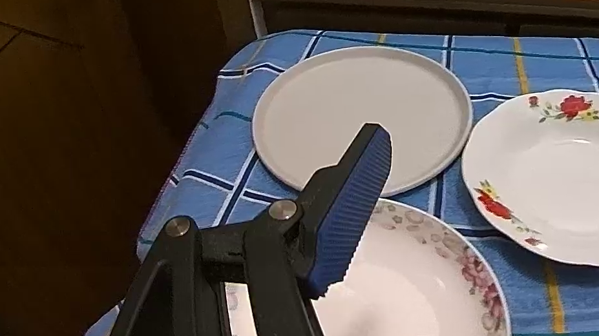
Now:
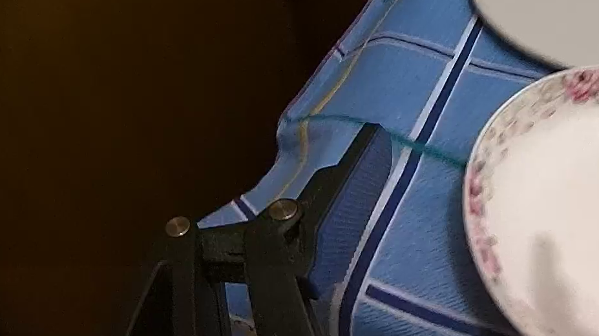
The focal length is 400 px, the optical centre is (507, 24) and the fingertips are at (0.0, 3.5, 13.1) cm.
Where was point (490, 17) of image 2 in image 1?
[260, 149]
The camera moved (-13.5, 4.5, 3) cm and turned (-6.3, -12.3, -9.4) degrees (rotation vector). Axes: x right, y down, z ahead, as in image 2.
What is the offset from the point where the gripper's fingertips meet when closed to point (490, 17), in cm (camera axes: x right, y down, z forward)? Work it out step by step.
Same point in image 1: (260, 149)
Lens distortion: too large to triangulate
Depth by eye ≈ 28.0 cm
Right of the camera = (x − centre x) × depth / focal length = (490 − 507) × 28.0 / 400 = -1.2 cm
Down from the camera = (y − centre y) × depth / focal length = (17 − 24) × 28.0 / 400 = -0.5 cm
Offset = (right, down, depth) − fingertips = (-1.2, -0.5, 28.0) − (0.0, 3.5, 13.1) = (-1.2, -4.0, 14.9) cm
Would the fingertips close on that exact spot? no
